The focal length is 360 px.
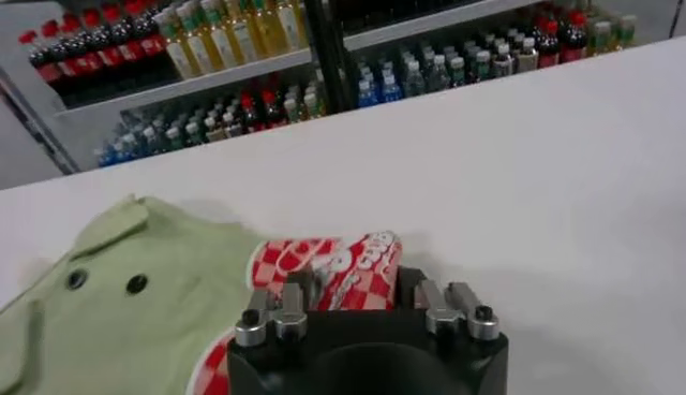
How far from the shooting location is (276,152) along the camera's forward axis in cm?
41.0

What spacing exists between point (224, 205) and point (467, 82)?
104.3cm

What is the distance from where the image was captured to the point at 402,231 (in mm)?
267

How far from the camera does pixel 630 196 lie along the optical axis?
0.790ft

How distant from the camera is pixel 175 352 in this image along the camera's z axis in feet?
0.753

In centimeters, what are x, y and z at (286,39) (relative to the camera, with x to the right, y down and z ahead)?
(-18.0, -48.6, 106.1)

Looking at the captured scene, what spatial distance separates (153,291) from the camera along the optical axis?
0.898 ft

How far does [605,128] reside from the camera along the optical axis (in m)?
0.306

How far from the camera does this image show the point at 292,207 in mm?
321

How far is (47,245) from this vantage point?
0.369 m

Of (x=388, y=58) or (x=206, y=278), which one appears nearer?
(x=206, y=278)

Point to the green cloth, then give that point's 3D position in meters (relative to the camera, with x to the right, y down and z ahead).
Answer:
(139, 290), at (-0.165, 0.070, 0.281)

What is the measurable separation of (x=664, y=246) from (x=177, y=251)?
1.124ft

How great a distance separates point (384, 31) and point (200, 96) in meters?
0.758

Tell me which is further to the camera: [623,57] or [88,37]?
[88,37]

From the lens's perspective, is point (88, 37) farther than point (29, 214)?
Yes

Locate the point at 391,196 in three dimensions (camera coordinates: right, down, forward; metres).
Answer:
(0.038, -0.004, 0.301)

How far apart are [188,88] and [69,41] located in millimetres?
364
